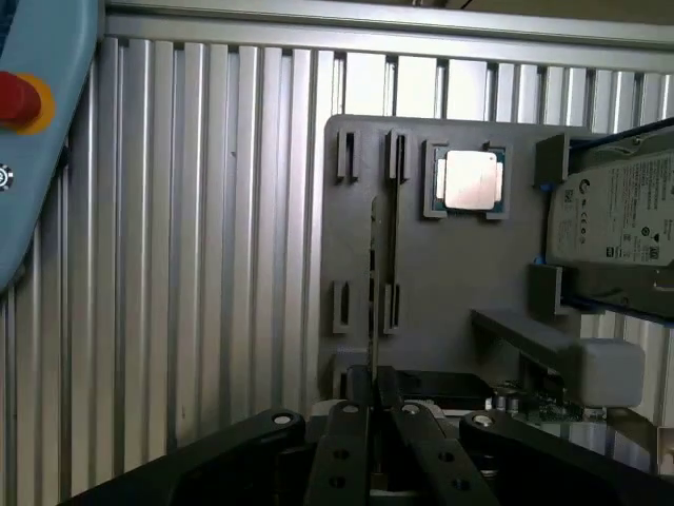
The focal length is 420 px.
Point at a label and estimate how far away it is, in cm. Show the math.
Location: (612, 216)
Opposite edges: (611, 162), (611, 263)
Apparent span = 263 − 162 = 101 px
Real span ≈ 6.1 cm
Distance = focal length × real span / apparent span = 420 × 6.1 / 101 = 25.4 cm
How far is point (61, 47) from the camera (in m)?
0.259
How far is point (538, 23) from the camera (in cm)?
32.0
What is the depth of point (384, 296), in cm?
30.9
